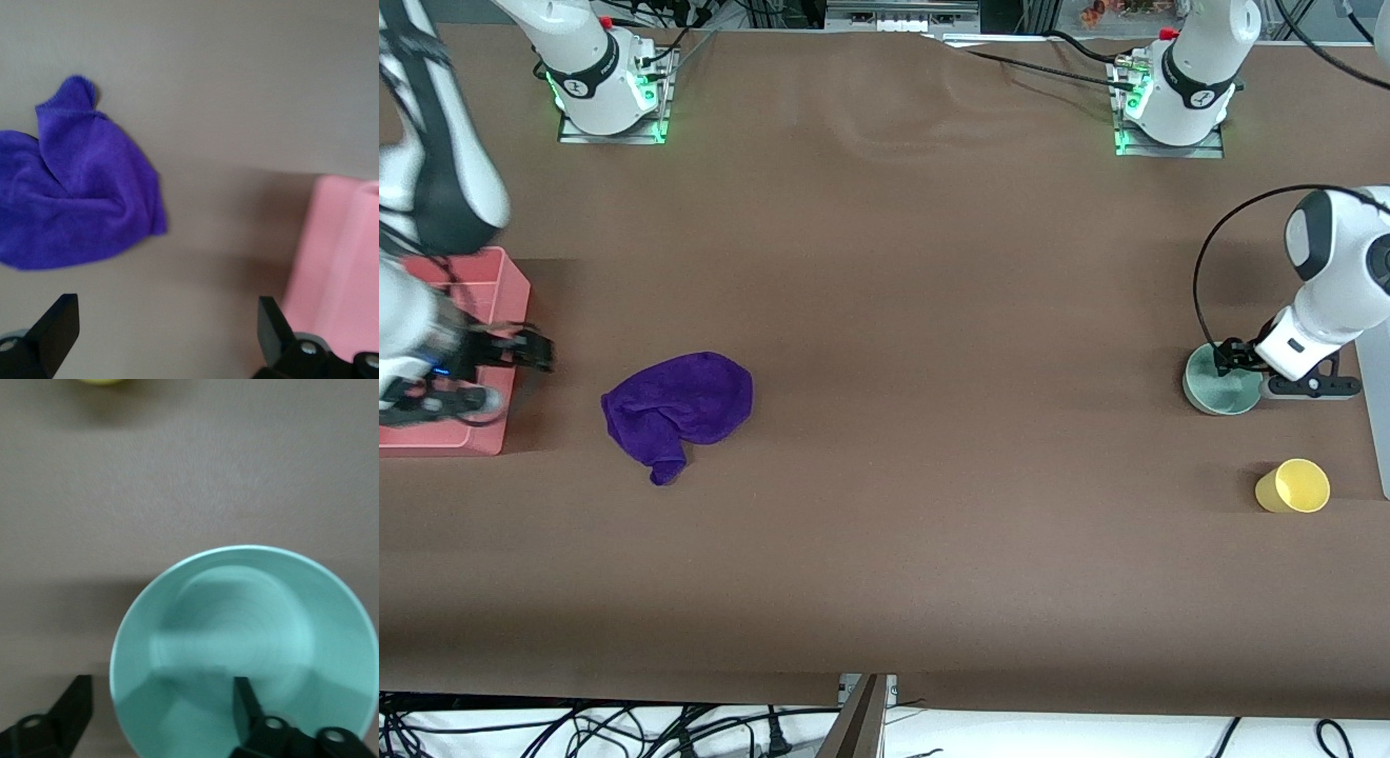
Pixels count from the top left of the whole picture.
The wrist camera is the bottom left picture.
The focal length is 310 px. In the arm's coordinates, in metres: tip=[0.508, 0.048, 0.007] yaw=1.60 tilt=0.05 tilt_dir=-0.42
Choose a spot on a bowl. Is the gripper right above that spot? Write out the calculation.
Bowl: pixel (247, 639)
Going straight down, the gripper lands at: (163, 687)
Error right in the image ≈ 0.047 m
Error up in the image ≈ 0.024 m
Image right, in the arm's axes = (cos(yaw), sin(yaw)) = (cos(1.60), sin(1.60)) = (-0.029, 1.000)
Image up, in the arm's axes = (-sin(yaw), cos(yaw)) = (-1.000, -0.029)
Move = error right × image right + error up × image up = 0.047 × (-0.029, 1.000) + 0.024 × (-1.000, -0.029) = (-0.025, 0.046) m
New position = tip + move = (0.508, 0.048) + (-0.025, 0.046) = (0.483, 0.094) m
Distance to move = √((-0.025)² + 0.046²) = 0.052 m
Lined up (within 0.02 m)? 0.052 ≥ 0.02, so no
